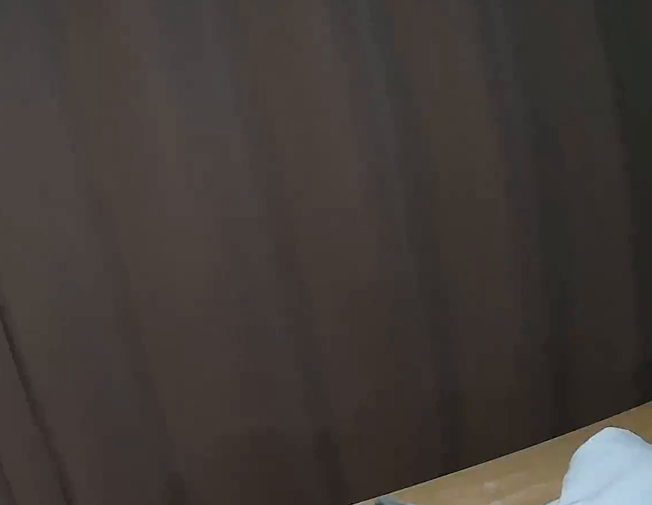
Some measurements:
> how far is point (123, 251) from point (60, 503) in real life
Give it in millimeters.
418 millimetres.
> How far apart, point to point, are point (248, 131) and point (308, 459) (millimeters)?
524 millimetres.
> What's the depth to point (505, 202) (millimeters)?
940 millimetres.
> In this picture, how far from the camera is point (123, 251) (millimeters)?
767 millimetres.
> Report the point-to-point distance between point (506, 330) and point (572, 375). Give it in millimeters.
174 millimetres.
